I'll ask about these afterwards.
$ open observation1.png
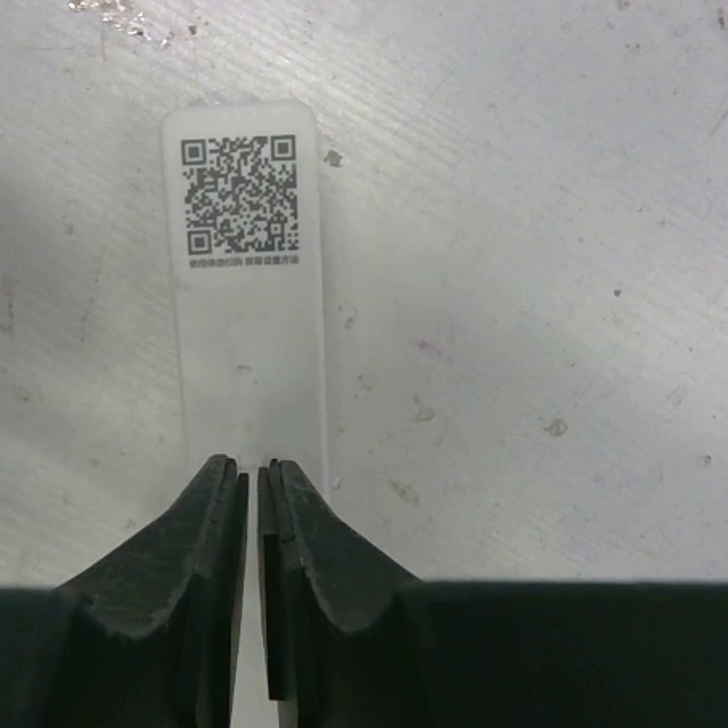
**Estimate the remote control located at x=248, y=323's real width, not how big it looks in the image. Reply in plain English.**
From the image, the width of the remote control located at x=248, y=323 is estimated at 34 mm.

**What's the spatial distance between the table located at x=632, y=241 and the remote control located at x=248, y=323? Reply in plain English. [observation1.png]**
Measured in 3D, the distance from the table located at x=632, y=241 to the remote control located at x=248, y=323 is 101 mm.

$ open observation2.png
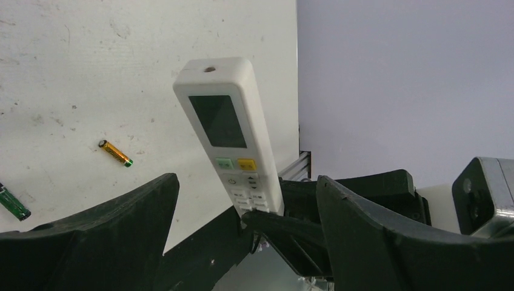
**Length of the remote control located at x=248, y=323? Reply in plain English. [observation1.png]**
Measured along its longest side, the remote control located at x=248, y=323 is about 83 mm.

